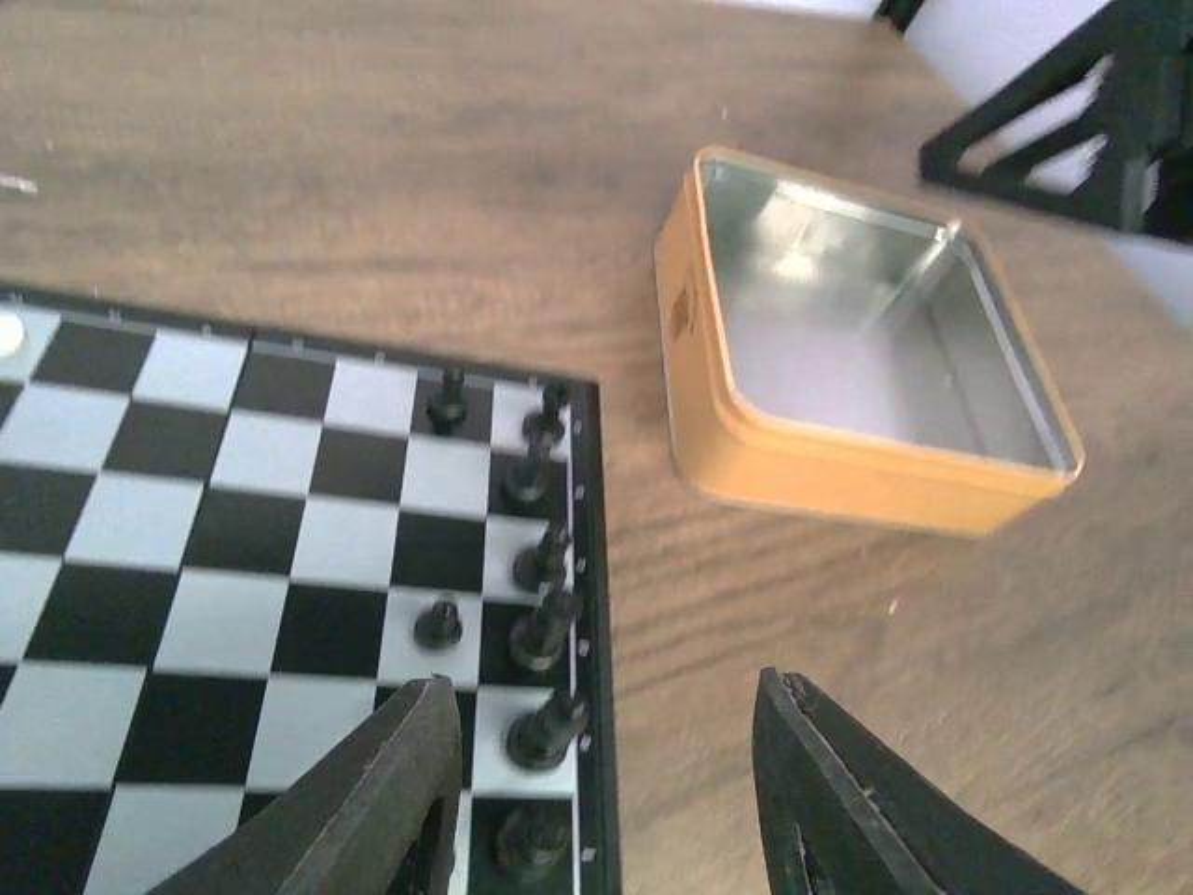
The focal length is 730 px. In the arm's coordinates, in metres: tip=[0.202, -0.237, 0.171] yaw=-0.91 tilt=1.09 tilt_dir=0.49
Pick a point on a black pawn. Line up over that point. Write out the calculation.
Black pawn: at (437, 625)
Spot straight below the gripper: (454, 863)
Error right in the image ~ -0.014 m
Error up in the image ~ 0.067 m
Image right, in the arm's axes = (cos(yaw), sin(yaw)) = (cos(-0.91), sin(-0.91)) = (0.614, -0.790)
Image up, in the arm's axes = (-sin(yaw), cos(yaw)) = (0.790, 0.614)
Move = error right * image right + error up * image up = -0.014 * (0.614, -0.790) + 0.067 * (0.790, 0.614) = (0.044, 0.052) m
Target = tip + move = (0.202, -0.237) + (0.044, 0.052) = (0.246, -0.185) m
Length of the move = sqrt(0.044**2 + 0.052**2) = 0.068 m
Already lined up (within 0.02 m)? 0.068 >= 0.02, so no
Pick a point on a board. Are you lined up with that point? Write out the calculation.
Board: at (237, 504)
Spot straight below the gripper: (454, 863)
Error right in the image ~ -0.085 m
Error up in the image ~ 0.104 m
Image right, in the arm's axes = (cos(yaw), sin(yaw)) = (cos(-0.91), sin(-0.91)) = (0.614, -0.790)
Image up, in the arm's axes = (-sin(yaw), cos(yaw)) = (0.790, 0.614)
Move = error right * image right + error up * image up = -0.085 * (0.614, -0.790) + 0.104 * (0.790, 0.614) = (0.030, 0.131) m
Target = tip + move = (0.202, -0.237) + (0.030, 0.131) = (0.232, -0.106) m
Length of the move = sqrt(0.030**2 + 0.131**2) = 0.134 m
Lined up (within 0.02 m)? 0.134 >= 0.02, so no
